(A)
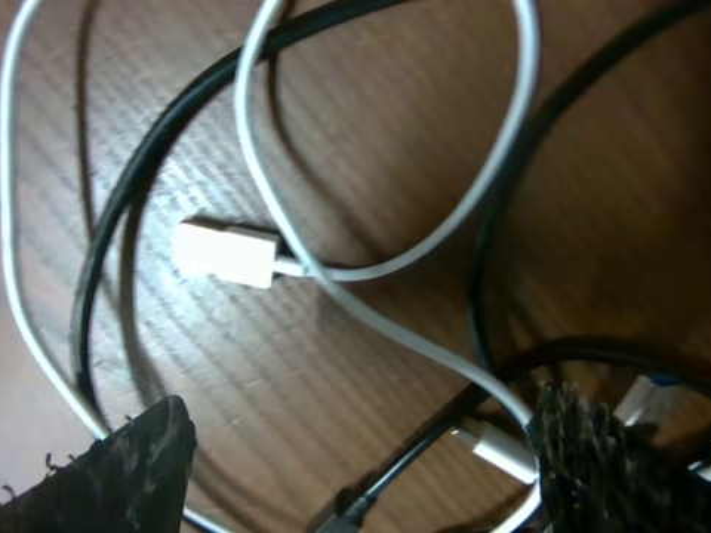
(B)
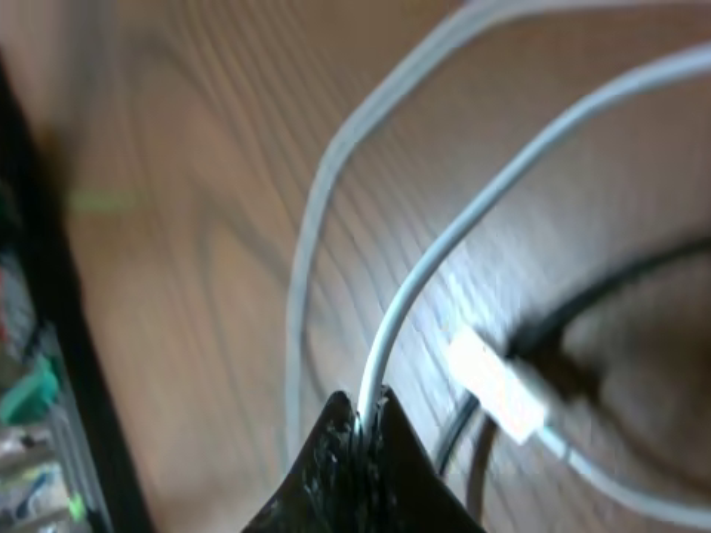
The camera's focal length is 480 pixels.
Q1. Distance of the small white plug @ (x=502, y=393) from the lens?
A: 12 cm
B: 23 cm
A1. A: 12 cm

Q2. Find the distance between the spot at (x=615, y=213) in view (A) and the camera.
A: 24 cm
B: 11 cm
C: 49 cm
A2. B: 11 cm

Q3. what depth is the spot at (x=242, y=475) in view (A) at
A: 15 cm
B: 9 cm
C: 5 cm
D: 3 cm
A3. A: 15 cm

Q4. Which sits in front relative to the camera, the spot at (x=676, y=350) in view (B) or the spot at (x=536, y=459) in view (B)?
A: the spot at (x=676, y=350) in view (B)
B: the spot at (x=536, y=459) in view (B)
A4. A: the spot at (x=676, y=350) in view (B)

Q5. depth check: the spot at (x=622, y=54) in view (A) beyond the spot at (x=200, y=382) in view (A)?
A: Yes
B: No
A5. B: No

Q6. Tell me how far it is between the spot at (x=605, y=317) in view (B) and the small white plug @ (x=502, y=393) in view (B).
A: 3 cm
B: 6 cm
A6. A: 3 cm

